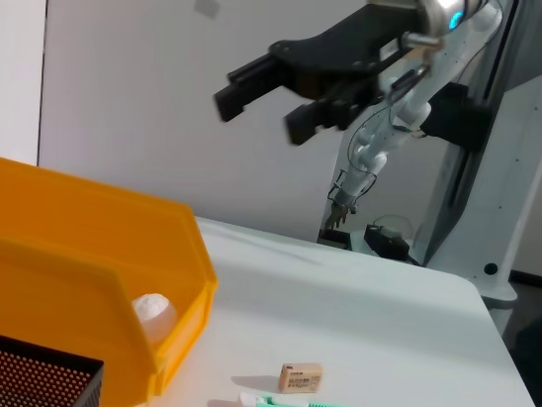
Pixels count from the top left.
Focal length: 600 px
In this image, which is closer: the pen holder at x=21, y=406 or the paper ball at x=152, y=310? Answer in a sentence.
Between the pen holder at x=21, y=406 and the paper ball at x=152, y=310, the one closer to the camera is the pen holder.
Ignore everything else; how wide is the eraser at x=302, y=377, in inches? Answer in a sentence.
The real width of the eraser at x=302, y=377 is roughly 1.0 in.
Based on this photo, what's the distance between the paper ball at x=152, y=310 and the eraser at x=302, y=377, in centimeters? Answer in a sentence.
A string stretched from the paper ball at x=152, y=310 to the eraser at x=302, y=377 would measure 12.9 cm.
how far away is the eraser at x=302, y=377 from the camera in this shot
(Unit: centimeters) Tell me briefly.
The depth of the eraser at x=302, y=377 is 47.7 cm.
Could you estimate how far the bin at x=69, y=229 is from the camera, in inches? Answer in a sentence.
The bin at x=69, y=229 lies at roughly 19.9 in from the camera.
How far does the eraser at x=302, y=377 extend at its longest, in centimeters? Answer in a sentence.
From one end to the other, the eraser at x=302, y=377 is roughly 3.5 cm.
